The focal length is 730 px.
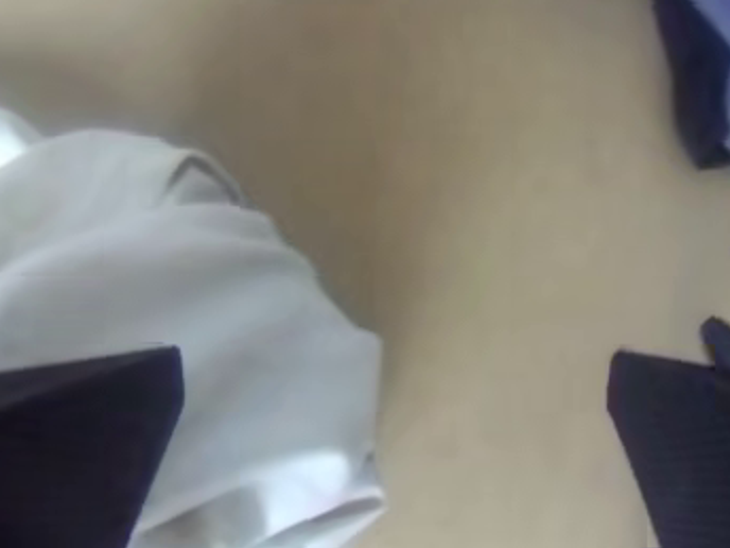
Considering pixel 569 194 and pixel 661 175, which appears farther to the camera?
pixel 661 175

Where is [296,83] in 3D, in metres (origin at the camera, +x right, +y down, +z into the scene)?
(-0.031, -0.083, 0.315)

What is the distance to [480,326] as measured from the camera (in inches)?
15.29

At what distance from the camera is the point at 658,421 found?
3.69 inches

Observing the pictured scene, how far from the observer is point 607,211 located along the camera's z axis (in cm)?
44.1

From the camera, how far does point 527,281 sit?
0.406 metres

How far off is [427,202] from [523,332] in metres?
0.101

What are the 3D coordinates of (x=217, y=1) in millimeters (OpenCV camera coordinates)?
(-63, -114, 290)

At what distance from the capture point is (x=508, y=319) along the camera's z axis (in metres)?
0.399

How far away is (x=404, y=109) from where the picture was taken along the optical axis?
1.142ft

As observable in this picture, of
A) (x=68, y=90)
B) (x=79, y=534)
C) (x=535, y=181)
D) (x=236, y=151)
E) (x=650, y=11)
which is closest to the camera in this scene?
(x=79, y=534)

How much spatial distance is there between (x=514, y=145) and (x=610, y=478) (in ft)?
0.794

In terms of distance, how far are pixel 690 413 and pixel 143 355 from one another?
0.243 ft

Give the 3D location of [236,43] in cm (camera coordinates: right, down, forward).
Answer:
(-5.5, -9.7, 29.8)

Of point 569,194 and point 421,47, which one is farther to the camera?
point 569,194

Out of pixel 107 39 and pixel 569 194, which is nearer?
pixel 107 39

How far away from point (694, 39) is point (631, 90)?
6.2cm

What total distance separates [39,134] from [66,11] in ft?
0.165

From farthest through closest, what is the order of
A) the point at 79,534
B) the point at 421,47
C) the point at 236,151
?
1. the point at 421,47
2. the point at 236,151
3. the point at 79,534

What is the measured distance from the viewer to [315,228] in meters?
0.329

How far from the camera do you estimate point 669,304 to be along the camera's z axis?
489mm

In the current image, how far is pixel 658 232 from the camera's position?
1.555 ft

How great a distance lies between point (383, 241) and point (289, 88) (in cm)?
8.6
